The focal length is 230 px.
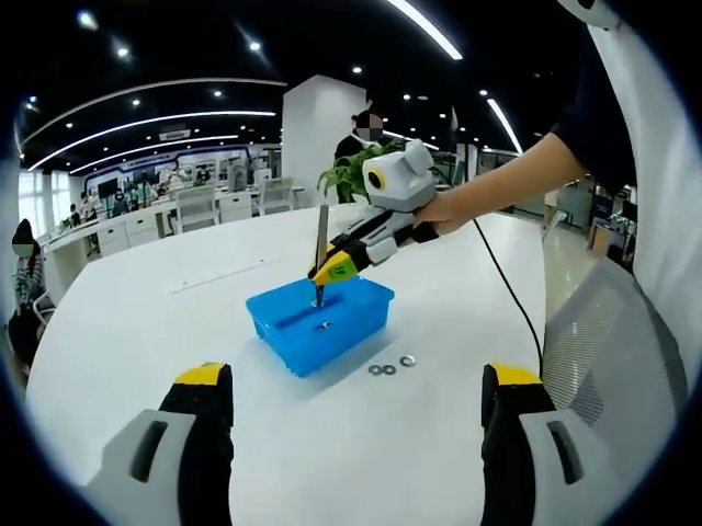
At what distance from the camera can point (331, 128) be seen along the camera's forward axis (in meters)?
3.051

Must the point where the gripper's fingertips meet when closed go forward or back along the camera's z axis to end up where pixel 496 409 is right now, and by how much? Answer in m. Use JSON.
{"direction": "back", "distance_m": 0.051}

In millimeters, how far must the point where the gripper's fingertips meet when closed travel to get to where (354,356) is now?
157

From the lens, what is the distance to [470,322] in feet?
1.054

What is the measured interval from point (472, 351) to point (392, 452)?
0.175m

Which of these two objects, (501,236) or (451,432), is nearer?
(451,432)

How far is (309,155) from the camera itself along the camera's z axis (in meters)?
3.097

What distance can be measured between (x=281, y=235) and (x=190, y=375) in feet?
2.370

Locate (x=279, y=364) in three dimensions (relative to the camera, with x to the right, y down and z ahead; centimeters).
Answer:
(-9.0, 11.8, 24.2)

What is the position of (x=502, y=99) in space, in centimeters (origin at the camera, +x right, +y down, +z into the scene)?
(258.9, -290.4, 266.8)

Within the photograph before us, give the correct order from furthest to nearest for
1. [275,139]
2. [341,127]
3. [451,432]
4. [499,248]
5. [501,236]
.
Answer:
[275,139] > [341,127] > [501,236] > [499,248] > [451,432]

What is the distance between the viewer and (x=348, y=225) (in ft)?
2.903

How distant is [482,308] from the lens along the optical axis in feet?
1.173

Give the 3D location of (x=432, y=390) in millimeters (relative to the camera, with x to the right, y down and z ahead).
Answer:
(82, 136, 211)

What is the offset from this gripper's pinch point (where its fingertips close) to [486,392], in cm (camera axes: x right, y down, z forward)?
(5.7, 0.2, -3.3)

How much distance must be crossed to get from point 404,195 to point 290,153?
376.5 cm

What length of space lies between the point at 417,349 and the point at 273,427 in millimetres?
194

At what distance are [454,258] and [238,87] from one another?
4617 millimetres

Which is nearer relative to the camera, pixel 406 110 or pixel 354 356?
pixel 354 356

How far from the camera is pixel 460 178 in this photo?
1.850m

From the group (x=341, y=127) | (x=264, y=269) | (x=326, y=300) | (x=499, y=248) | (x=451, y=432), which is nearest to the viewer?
(x=451, y=432)

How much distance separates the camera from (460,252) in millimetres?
633

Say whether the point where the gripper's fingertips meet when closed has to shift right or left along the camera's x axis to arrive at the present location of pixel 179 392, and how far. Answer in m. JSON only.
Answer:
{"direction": "left", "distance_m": 0.070}

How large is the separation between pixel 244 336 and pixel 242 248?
0.414m

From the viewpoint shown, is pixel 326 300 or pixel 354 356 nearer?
pixel 354 356

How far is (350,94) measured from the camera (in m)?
3.030

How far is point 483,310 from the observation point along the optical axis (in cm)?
35.0
